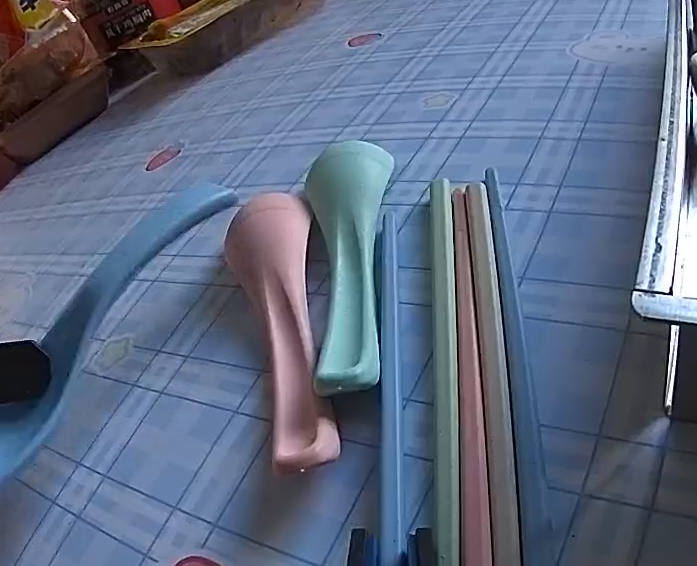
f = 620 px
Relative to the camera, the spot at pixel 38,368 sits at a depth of 177 millimeters.
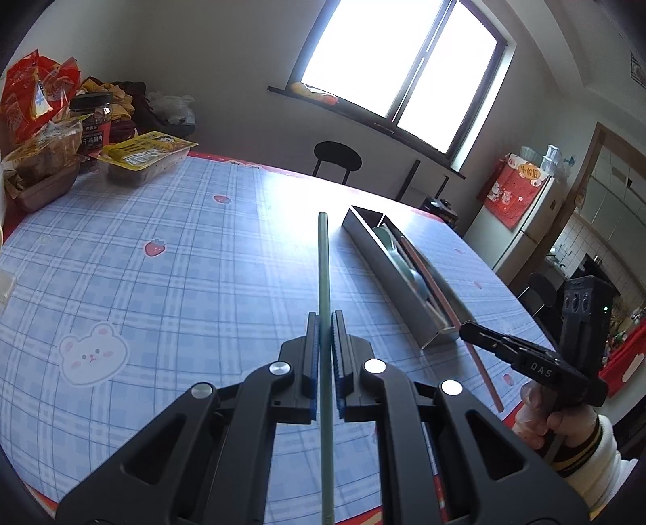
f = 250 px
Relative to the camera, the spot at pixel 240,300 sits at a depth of 227 millimeters.
